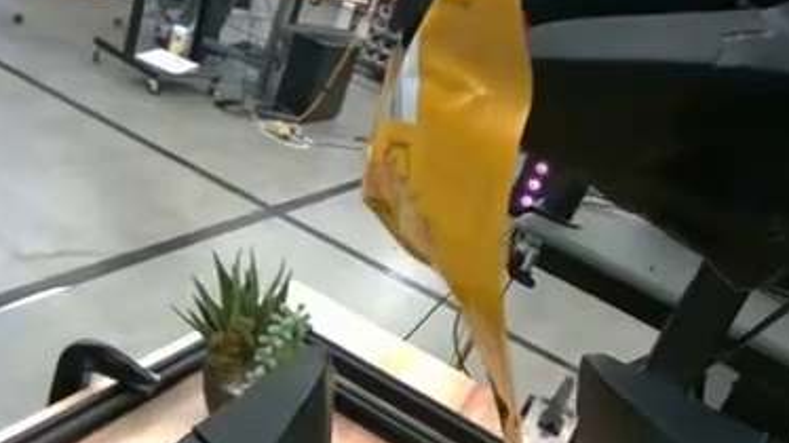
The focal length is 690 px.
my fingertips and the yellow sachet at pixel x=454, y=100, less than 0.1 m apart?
Yes.
